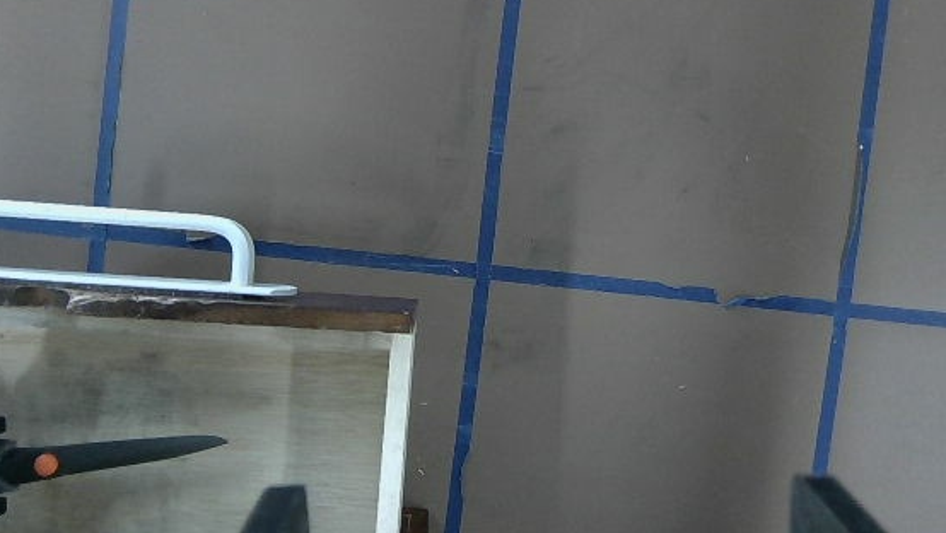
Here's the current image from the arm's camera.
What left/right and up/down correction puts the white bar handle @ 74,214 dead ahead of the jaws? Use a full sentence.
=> Pointing the fingers straight at the white bar handle @ 74,214 calls for a shift of 193 millimetres to the left and 38 millimetres up.
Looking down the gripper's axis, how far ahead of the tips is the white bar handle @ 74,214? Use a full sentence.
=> Measured along the approach axis, the fingertips are short of the white bar handle @ 74,214 by 191 millimetres.
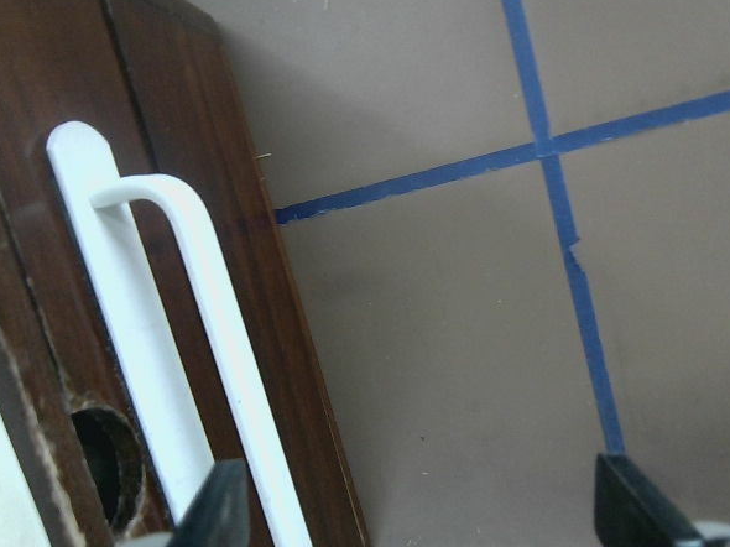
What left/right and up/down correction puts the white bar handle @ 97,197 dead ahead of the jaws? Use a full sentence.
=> Pointing the fingers straight at the white bar handle @ 97,197 calls for a shift of 98 millimetres to the left and 76 millimetres up.
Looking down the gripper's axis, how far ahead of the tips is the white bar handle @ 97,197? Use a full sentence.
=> Measured along the approach axis, the fingertips are short of the white bar handle @ 97,197 by 24 millimetres.
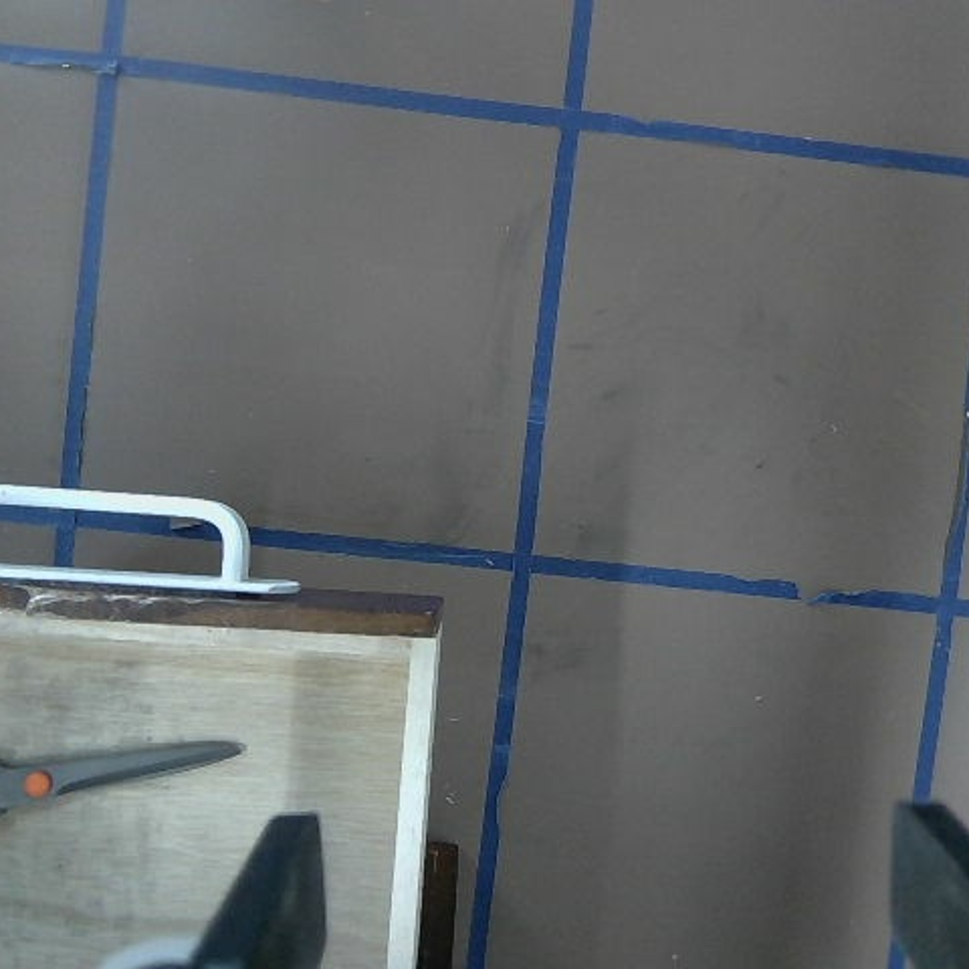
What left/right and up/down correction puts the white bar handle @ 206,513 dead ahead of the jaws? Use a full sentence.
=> Pointing the fingers straight at the white bar handle @ 206,513 calls for a shift of 132 millimetres to the left and 31 millimetres up.
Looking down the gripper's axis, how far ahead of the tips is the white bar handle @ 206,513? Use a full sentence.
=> Measured along the approach axis, the fingertips are short of the white bar handle @ 206,513 by 188 millimetres.
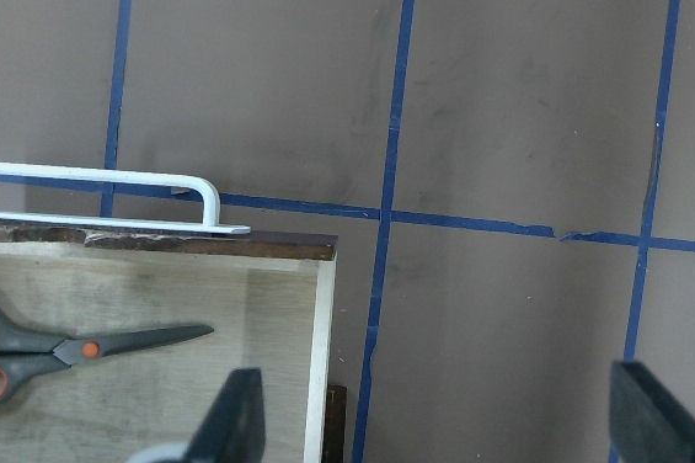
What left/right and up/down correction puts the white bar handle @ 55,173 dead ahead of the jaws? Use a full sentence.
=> Pointing the fingers straight at the white bar handle @ 55,173 calls for a shift of 283 millimetres to the left and 26 millimetres up.
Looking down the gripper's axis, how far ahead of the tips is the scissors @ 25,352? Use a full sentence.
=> Measured along the approach axis, the fingertips are short of the scissors @ 25,352 by 195 millimetres.
